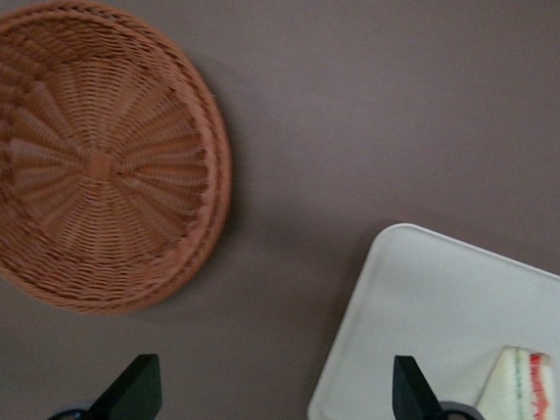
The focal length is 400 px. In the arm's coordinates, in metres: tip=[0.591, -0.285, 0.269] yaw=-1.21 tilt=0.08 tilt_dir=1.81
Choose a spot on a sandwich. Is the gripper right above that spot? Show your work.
Sandwich: at (527, 391)
Where the gripper would land: (316, 243)
Offset right in the image ≈ 0.218 m
Offset up in the image ≈ -0.150 m
Image right, in the arm's axes = (cos(yaw), sin(yaw)) = (cos(-1.21), sin(-1.21)) = (0.353, -0.936)
Image up, in the arm's axes = (-sin(yaw), cos(yaw)) = (0.936, 0.353)
Move = offset right * image right + offset up * image up = 0.218 * (0.353, -0.936) + (-0.150) * (0.936, 0.353) = (-0.063, -0.257) m
Target = tip + move = (0.591, -0.285) + (-0.063, -0.257) = (0.528, -0.542) m
Distance to move = sqrt((-0.063)^2 + (-0.257)^2) = 0.265 m
Lined up (within 0.02 m)? 0.265 >= 0.02, so no
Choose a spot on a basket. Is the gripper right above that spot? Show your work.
Basket: at (93, 156)
Where the gripper would land: (316, 243)
Offset right in the image ≈ -0.234 m
Offset up in the image ≈ 0.095 m
Image right, in the arm's axes = (cos(yaw), sin(yaw)) = (cos(-1.21), sin(-1.21)) = (0.353, -0.936)
Image up, in the arm's axes = (-sin(yaw), cos(yaw)) = (0.936, 0.353)
Move = offset right * image right + offset up * image up = -0.234 * (0.353, -0.936) + 0.095 * (0.936, 0.353) = (0.006, 0.253) m
Target = tip + move = (0.591, -0.285) + (0.006, 0.253) = (0.597, -0.032) m
Distance to move = sqrt(0.006^2 + 0.253^2) = 0.253 m
Lined up (within 0.02 m)? 0.253 >= 0.02, so no
